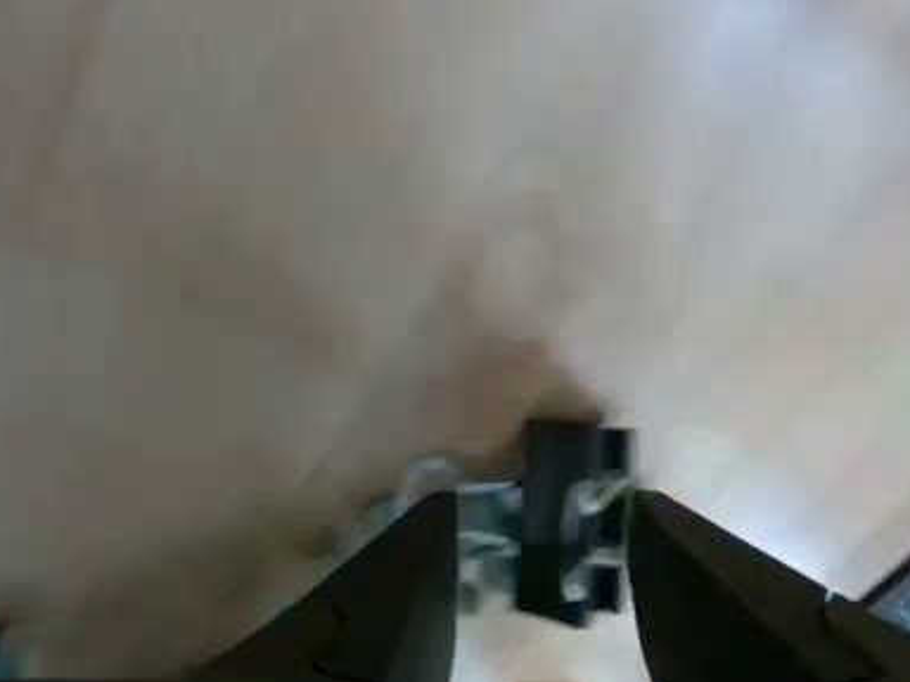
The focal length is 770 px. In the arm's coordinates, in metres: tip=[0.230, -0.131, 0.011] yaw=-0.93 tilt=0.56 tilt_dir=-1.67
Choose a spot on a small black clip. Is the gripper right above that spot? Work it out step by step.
Small black clip: pixel (572, 519)
Where the gripper would land: (457, 427)
Error right in the picture ≈ 0.013 m
Error up in the picture ≈ -0.011 m
Picture right, in the arm's axes = (cos(yaw), sin(yaw)) = (cos(-0.93), sin(-0.93)) = (0.598, -0.802)
Picture up, in the arm's axes = (-sin(yaw), cos(yaw)) = (0.802, 0.598)
Move = error right * picture right + error up * picture up = 0.013 * (0.598, -0.802) + (-0.011) * (0.802, 0.598) = (-0.001, -0.017) m
New position = tip + move = (0.230, -0.131) + (-0.001, -0.017) = (0.229, -0.148) m
Distance to move = sqrt((-0.001)^2 + (-0.017)^2) = 0.017 m
Lined up (within 0.02 m)? 0.017 < 0.02, so yes
